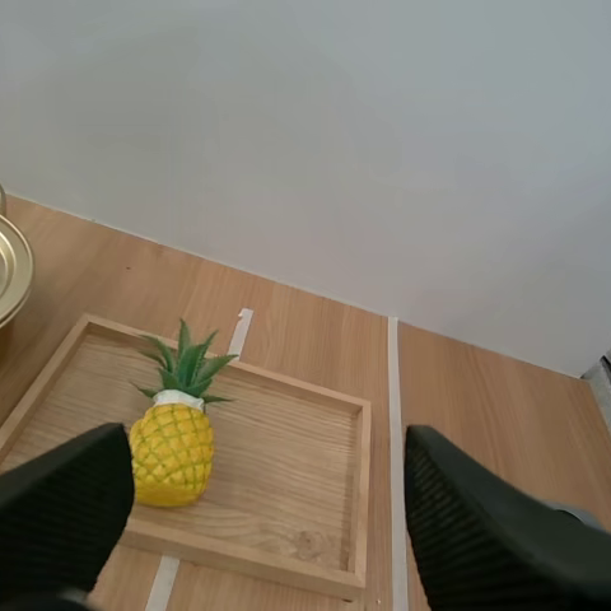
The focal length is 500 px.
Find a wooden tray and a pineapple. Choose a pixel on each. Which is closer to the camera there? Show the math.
Wooden tray: at (279, 516), depth ≈ 35.8 cm
Pineapple: at (172, 439), depth ≈ 31.1 cm
Comparison: 31.1 < 35.8
Closer to the camera: pineapple
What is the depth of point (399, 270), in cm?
53.7
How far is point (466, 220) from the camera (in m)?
0.494
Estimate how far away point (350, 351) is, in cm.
51.6
